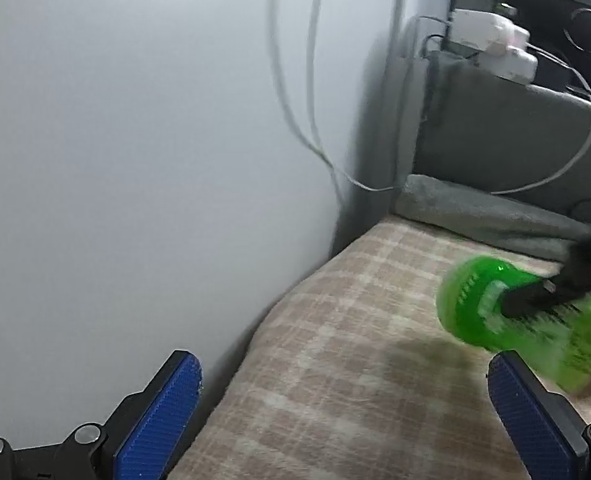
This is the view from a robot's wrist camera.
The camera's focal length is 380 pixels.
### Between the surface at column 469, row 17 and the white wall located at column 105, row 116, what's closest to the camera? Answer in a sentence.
That would be the white wall located at column 105, row 116.

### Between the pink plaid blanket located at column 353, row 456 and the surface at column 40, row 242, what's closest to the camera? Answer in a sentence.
That would be the surface at column 40, row 242.

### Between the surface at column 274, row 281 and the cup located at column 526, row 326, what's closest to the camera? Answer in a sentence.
That would be the cup located at column 526, row 326.

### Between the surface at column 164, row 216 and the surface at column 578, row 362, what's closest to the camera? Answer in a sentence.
That would be the surface at column 578, row 362.

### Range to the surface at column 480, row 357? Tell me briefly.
About 0.263m from the camera.

